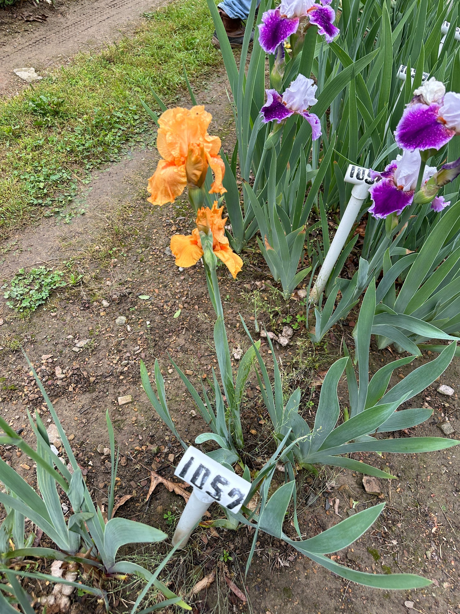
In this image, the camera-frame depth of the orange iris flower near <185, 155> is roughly 467 mm.
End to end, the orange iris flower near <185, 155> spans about 101 mm.
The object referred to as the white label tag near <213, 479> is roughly 79 mm long.
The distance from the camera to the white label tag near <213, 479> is 477 mm.
